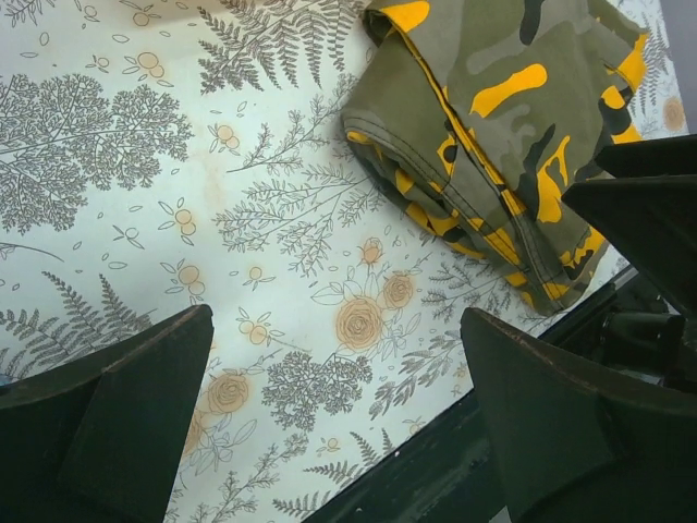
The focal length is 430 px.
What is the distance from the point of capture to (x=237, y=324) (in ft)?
0.93

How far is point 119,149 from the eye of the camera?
251 millimetres

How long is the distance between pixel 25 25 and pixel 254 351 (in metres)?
0.23

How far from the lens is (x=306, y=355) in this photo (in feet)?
1.00

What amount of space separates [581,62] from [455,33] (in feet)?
0.47

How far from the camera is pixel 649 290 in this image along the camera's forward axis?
477 millimetres

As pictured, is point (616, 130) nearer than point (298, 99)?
No

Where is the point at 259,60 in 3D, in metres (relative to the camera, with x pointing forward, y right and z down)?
(0.285, -0.054, -0.138)

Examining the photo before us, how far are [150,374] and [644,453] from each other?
0.10 m

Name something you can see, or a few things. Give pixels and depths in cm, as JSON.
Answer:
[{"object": "floral tablecloth", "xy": [338, 414], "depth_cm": 31.8}]

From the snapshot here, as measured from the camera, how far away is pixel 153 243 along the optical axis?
26.1cm

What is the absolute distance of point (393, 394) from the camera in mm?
338

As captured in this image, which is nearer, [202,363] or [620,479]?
[620,479]

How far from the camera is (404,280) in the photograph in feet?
1.11

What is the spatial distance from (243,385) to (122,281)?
0.10 m

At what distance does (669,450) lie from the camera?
57 millimetres

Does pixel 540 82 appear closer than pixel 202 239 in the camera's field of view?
No

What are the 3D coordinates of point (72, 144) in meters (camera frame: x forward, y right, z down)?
(0.241, -0.153, -0.069)
